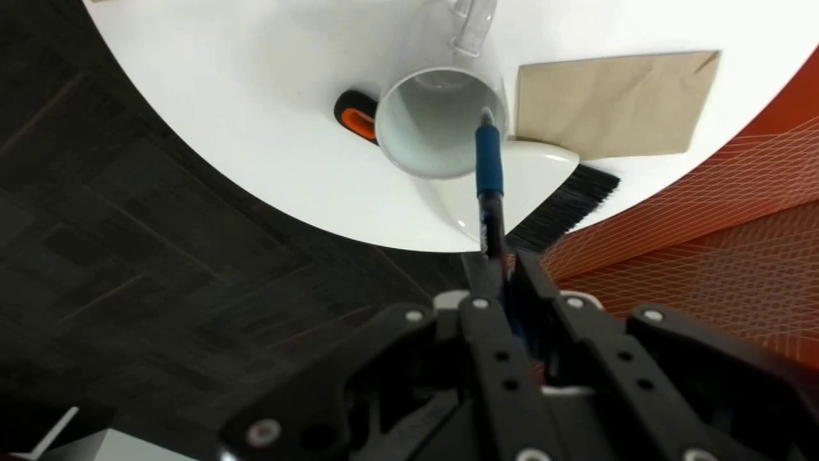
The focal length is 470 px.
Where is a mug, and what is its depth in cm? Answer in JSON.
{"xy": [445, 82], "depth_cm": 39.7}
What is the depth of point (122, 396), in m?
2.559
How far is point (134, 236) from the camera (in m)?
1.630
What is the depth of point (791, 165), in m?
0.844
